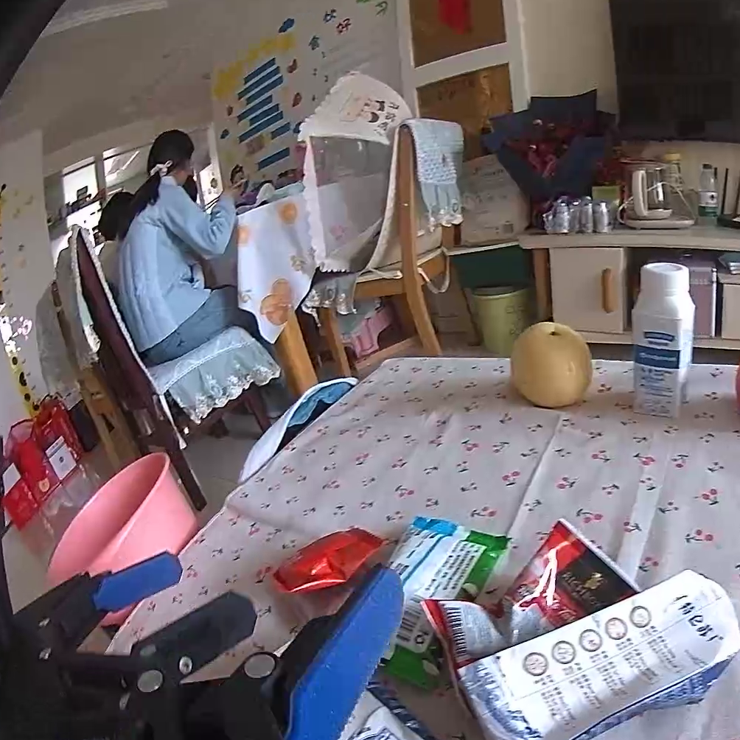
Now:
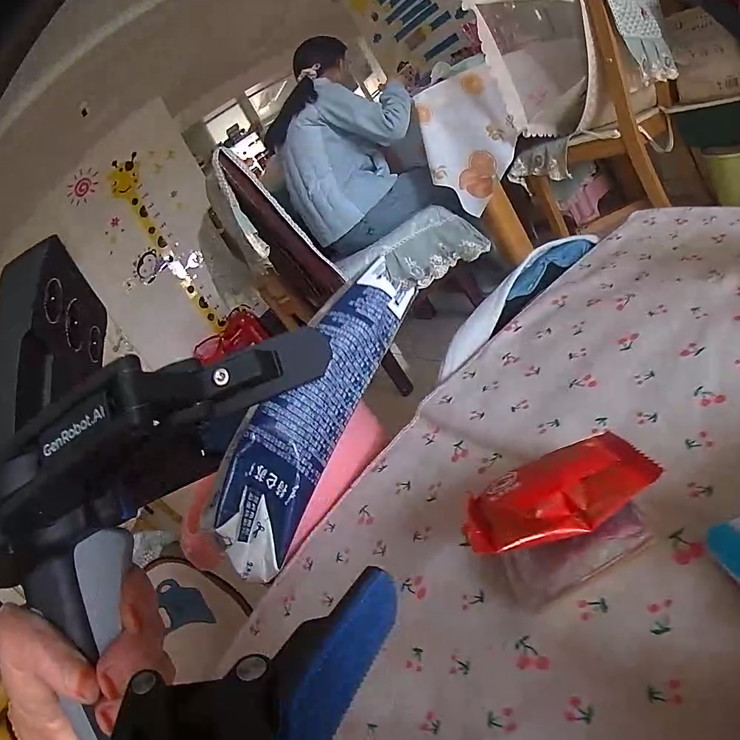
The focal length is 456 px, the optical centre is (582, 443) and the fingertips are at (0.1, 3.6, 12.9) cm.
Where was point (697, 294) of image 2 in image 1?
[411, 426]
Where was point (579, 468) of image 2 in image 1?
[336, 544]
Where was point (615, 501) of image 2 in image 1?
[356, 562]
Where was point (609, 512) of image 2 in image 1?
[353, 569]
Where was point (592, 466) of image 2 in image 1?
[343, 543]
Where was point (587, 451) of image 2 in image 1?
[342, 536]
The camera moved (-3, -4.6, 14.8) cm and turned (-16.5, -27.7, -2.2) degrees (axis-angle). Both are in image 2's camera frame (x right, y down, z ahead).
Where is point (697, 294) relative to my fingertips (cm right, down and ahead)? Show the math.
In image 1: (411, 426)
Lens distortion: too large to triangulate
Depth by eye ≈ 29.5 cm
Right of the camera ≈ 8.0 cm
Down from the camera ≈ -10.3 cm
Offset = (right, down, depth) - fingertips = (8.0, -10.3, 29.5) - (0.1, 3.6, 12.9) = (7.9, -13.9, 16.6) cm
If I closed now, would that point be between the fingertips? no
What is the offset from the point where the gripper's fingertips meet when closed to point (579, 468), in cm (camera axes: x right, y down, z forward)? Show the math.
In image 1: (336, 544)
Lens distortion: too large to triangulate
Depth by eye ≈ 19.3 cm
Right of the camera = (x - centre x) · depth / focal length = (579 - 582) · 19.3 / 456 = -0.1 cm
Down from the camera = (y - centre y) · depth / focal length = (468 - 443) · 19.3 / 456 = 1.1 cm
Offset = (right, down, depth) - fingertips = (-0.1, 1.1, 19.3) - (0.1, 3.6, 12.9) = (-0.2, -2.5, 6.4) cm
If I closed now, would that point be between the fingertips? no
